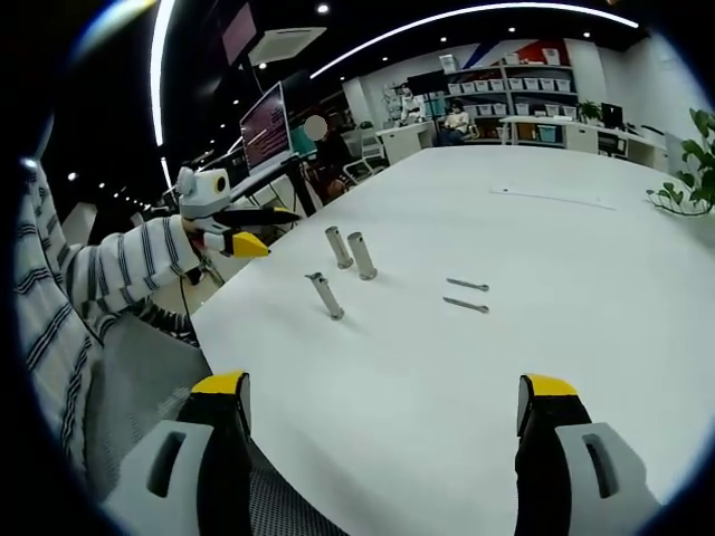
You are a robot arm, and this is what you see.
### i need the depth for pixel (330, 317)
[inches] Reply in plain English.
The depth of pixel (330, 317) is 11.3 in.

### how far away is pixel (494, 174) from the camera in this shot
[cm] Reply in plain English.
In this image, the depth of pixel (494, 174) is roughly 52.6 cm.

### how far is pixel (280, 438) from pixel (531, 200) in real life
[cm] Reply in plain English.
Between pixel (531, 200) and pixel (280, 438), the distance is 53.4 cm.

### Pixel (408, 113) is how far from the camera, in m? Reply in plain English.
Pixel (408, 113) appears at a camera distance of 3.987 m.

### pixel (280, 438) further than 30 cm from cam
no

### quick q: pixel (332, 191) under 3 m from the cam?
yes

